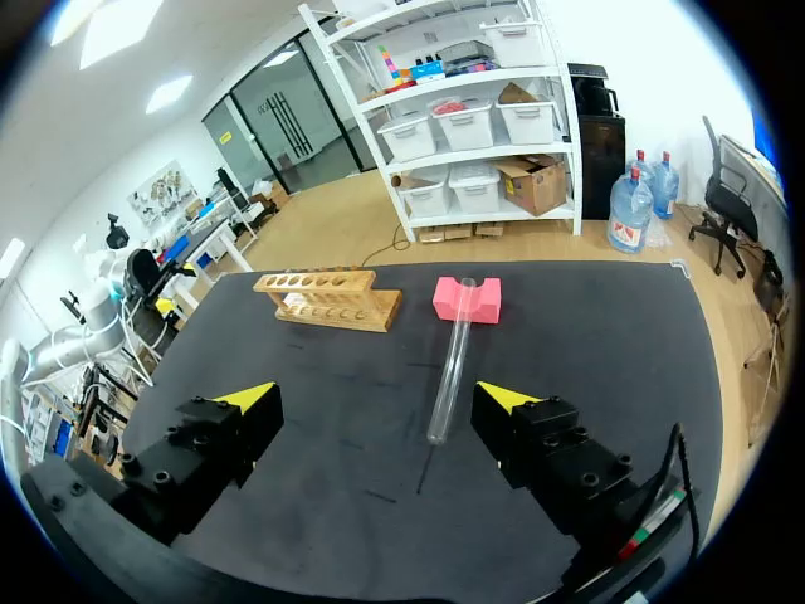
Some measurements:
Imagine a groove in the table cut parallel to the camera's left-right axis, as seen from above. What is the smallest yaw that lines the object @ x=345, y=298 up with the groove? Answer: About 19 deg
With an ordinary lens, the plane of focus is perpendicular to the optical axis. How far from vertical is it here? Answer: About 44 deg
